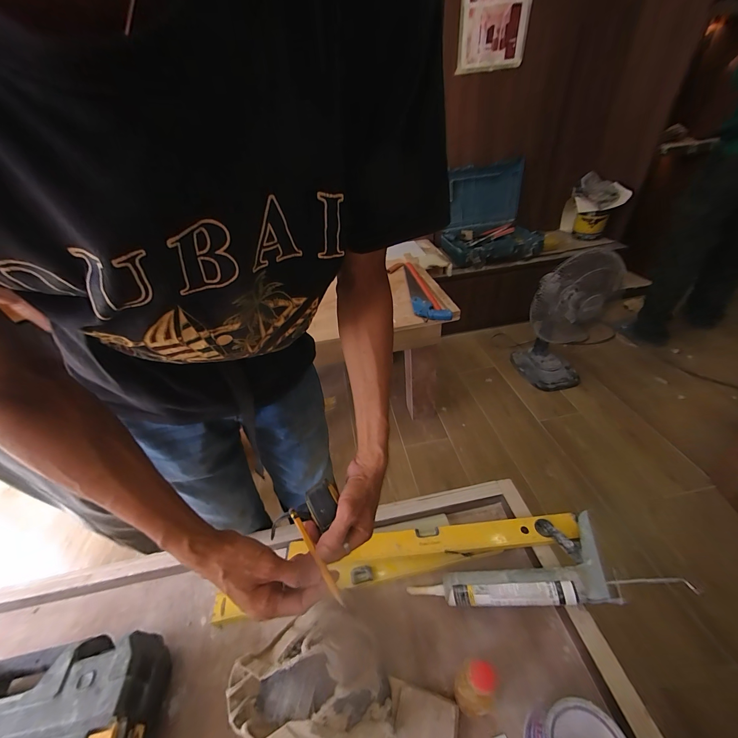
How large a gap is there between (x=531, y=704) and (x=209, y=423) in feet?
2.260

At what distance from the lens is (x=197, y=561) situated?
0.997ft

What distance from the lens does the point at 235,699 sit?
0.493 m

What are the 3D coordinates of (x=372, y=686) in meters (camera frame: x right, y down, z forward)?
(0.006, 0.463, 0.453)

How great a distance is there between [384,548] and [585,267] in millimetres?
1287

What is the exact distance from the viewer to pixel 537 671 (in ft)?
1.750

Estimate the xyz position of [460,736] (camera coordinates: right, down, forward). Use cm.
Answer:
(14.2, 57.3, 48.4)

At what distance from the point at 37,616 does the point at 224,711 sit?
1.539 feet

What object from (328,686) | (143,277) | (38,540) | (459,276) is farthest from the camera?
(459,276)

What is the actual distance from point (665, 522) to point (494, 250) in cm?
136.0

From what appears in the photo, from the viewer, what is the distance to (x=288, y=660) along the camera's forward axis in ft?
1.480

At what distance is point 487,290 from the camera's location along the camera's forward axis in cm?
189.3

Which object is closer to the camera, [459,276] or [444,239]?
[444,239]

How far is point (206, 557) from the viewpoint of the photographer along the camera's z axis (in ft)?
1.002

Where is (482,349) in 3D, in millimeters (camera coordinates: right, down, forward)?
(627, -108, 1715)

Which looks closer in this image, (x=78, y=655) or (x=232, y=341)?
(x=232, y=341)

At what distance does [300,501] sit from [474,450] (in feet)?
2.692

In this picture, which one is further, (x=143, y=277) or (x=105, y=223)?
(x=143, y=277)

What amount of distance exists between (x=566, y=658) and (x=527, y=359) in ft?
4.202

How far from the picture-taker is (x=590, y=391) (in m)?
1.412

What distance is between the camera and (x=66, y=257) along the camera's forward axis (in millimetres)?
169

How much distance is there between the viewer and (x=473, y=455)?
4.097 ft

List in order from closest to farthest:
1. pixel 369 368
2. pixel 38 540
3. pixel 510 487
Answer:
1. pixel 369 368
2. pixel 510 487
3. pixel 38 540
